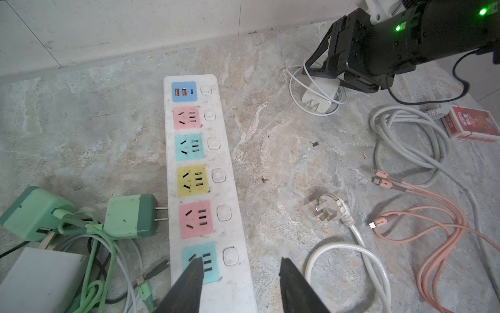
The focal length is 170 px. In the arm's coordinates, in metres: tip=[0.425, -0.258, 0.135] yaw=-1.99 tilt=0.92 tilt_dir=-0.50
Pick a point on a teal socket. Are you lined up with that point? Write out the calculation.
Teal socket: at (211, 249)
Spot straight below the gripper: (229, 262)
Error right in the image ≈ -0.018 m
Error up in the image ≈ 0.012 m
Image right, in the arm's axes = (cos(yaw), sin(yaw)) = (cos(-1.99), sin(-1.99)) = (-0.407, -0.913)
Image up, in the arm's axes = (-sin(yaw), cos(yaw)) = (0.913, -0.407)
Move = error right × image right + error up × image up = -0.018 × (-0.407, -0.913) + 0.012 × (0.913, -0.407) = (0.018, 0.012) m
Target = tip + move = (0.425, -0.258) + (0.018, 0.012) = (0.443, -0.246) m
Length of the move = √(0.018² + 0.012²) = 0.022 m
Lined up (within 0.02 m)? 0.022 ≥ 0.02, so no
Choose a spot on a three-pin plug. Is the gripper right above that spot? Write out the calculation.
Three-pin plug: at (329, 209)
Spot straight below the gripper: (229, 262)
Error right in the image ≈ 0.131 m
Error up in the image ≈ 0.057 m
Image right, in the arm's axes = (cos(yaw), sin(yaw)) = (cos(-1.99), sin(-1.99)) = (-0.407, -0.913)
Image up, in the arm's axes = (-sin(yaw), cos(yaw)) = (0.913, -0.407)
Move = error right × image right + error up × image up = 0.131 × (-0.407, -0.913) + 0.057 × (0.913, -0.407) = (-0.001, -0.143) m
Target = tip + move = (0.425, -0.258) + (-0.001, -0.143) = (0.424, -0.401) m
Length of the move = √((-0.001)² + (-0.143)²) = 0.143 m
Lined up (within 0.02 m)? 0.143 ≥ 0.02, so no
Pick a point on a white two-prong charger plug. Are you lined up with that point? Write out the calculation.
White two-prong charger plug: at (320, 93)
Spot straight below the gripper: (229, 262)
Error right in the image ≈ 0.145 m
Error up in the image ≈ 0.232 m
Image right, in the arm's axes = (cos(yaw), sin(yaw)) = (cos(-1.99), sin(-1.99)) = (-0.407, -0.913)
Image up, in the arm's axes = (-sin(yaw), cos(yaw)) = (0.913, -0.407)
Move = error right × image right + error up × image up = 0.145 × (-0.407, -0.913) + 0.232 × (0.913, -0.407) = (0.153, -0.227) m
Target = tip + move = (0.425, -0.258) + (0.153, -0.227) = (0.578, -0.485) m
Length of the move = √(0.153² + (-0.227)²) = 0.274 m
Lined up (within 0.02 m)? 0.274 ≥ 0.02, so no
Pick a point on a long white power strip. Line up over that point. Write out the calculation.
Long white power strip: at (230, 190)
Spot straight below the gripper: (229, 262)
Error right in the image ≈ -0.001 m
Error up in the image ≈ 0.072 m
Image right, in the arm's axes = (cos(yaw), sin(yaw)) = (cos(-1.99), sin(-1.99)) = (-0.407, -0.913)
Image up, in the arm's axes = (-sin(yaw), cos(yaw)) = (0.913, -0.407)
Move = error right × image right + error up × image up = -0.001 × (-0.407, -0.913) + 0.072 × (0.913, -0.407) = (0.066, -0.028) m
Target = tip + move = (0.425, -0.258) + (0.066, -0.028) = (0.491, -0.286) m
Length of the move = √(0.066² + (-0.028)²) = 0.072 m
Already lined up (within 0.02 m)? 0.072 ≥ 0.02, so no
